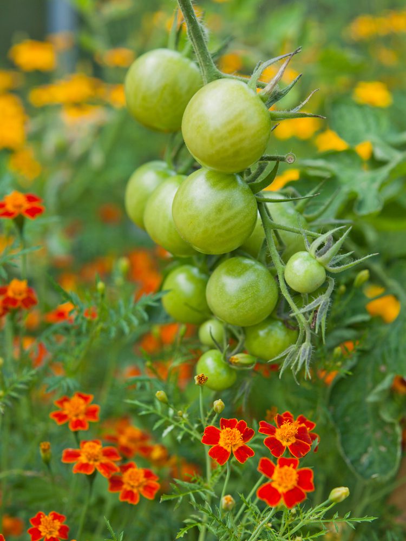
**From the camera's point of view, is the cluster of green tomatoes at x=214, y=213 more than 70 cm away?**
nope

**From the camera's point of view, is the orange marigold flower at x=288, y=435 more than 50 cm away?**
nope

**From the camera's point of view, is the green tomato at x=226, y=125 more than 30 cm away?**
yep

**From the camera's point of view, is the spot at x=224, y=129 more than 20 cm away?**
yep

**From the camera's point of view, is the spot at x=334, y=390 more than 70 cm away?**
nope

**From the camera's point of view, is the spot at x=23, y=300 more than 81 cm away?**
nope

